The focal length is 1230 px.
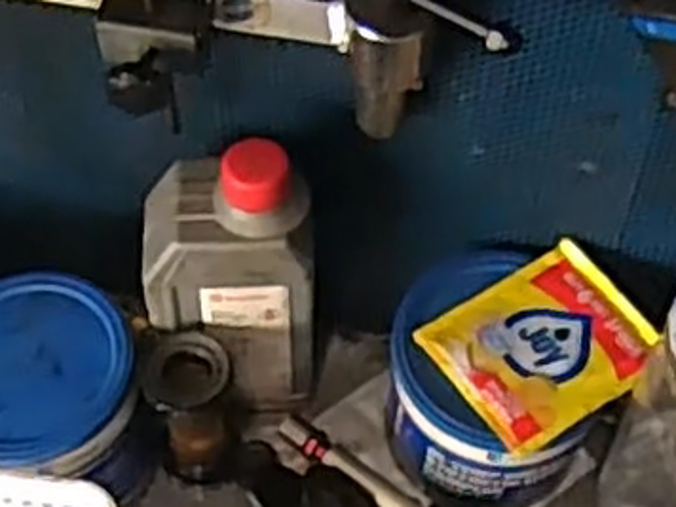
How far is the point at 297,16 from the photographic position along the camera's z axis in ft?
1.63

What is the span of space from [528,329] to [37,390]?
0.772ft

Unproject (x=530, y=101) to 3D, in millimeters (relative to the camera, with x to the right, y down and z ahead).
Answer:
(84, -67, 553)

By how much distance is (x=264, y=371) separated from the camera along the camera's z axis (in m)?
0.64

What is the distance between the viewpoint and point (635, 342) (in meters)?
0.59

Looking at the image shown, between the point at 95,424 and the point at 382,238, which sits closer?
the point at 95,424

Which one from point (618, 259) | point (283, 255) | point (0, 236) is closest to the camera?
point (283, 255)

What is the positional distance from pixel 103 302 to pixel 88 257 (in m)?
0.08

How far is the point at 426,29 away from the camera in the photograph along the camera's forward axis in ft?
1.61

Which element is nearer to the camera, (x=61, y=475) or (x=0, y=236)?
(x=61, y=475)

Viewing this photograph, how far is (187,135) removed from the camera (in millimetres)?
588

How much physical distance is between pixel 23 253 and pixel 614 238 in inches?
12.73

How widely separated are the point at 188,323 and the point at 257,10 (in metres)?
0.17

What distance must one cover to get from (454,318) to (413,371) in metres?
0.03

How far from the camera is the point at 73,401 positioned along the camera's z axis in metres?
0.57

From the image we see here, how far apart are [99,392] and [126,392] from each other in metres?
0.01

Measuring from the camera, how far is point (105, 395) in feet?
1.87

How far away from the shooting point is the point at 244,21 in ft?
1.64

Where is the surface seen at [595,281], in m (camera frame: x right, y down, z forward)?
(0.124, 0.014, 0.606)

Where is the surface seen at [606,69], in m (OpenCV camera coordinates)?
(0.112, -0.077, 0.530)

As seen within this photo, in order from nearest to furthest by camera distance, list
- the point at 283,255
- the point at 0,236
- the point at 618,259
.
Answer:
the point at 283,255, the point at 618,259, the point at 0,236

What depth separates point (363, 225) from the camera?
65.4 centimetres
